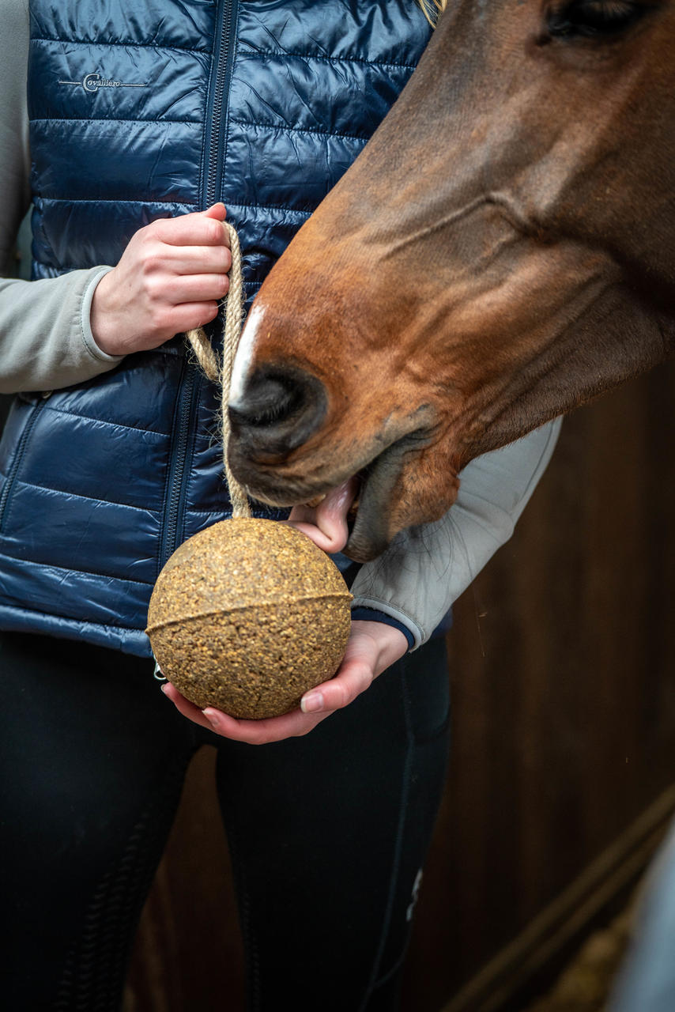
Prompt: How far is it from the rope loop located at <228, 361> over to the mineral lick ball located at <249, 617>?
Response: about 0.182 metres

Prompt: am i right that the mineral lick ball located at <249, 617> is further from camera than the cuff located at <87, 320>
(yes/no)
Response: no

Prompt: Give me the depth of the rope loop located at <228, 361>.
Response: about 0.855 metres

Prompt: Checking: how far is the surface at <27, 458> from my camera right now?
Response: about 0.964 metres

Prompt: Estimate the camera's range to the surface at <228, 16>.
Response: about 0.917 metres

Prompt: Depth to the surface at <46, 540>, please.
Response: about 0.958 metres

